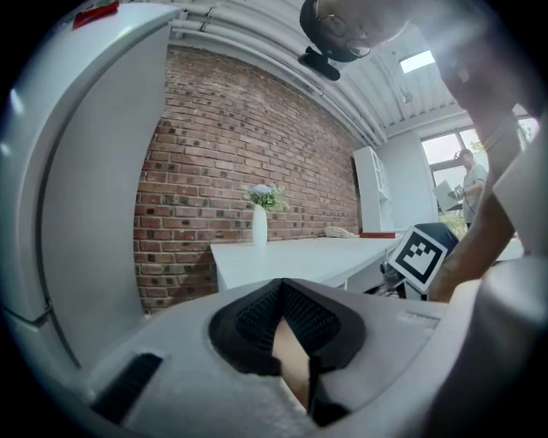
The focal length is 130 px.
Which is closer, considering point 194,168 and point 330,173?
point 194,168

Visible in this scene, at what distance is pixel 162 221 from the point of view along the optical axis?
20.73 inches

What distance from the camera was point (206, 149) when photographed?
2.179ft

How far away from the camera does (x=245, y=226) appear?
30.20 inches

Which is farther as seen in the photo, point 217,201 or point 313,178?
point 313,178

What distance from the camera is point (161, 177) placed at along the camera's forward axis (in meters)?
0.529

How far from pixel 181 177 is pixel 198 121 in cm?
40.0

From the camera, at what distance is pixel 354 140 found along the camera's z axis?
6.280ft

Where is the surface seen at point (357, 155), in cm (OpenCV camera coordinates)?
(117.3, -89.9, 156.6)

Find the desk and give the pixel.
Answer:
(300,252)

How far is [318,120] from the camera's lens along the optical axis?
133.0cm

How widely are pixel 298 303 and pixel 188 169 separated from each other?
792 millimetres

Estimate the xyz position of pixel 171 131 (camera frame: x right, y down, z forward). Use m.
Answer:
(-0.605, -0.506, 0.548)

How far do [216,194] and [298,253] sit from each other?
0.547 meters

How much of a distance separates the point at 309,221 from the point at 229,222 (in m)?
0.652

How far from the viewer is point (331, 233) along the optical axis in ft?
3.291

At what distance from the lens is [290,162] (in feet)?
3.300

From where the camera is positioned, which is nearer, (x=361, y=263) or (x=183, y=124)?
(x=361, y=263)
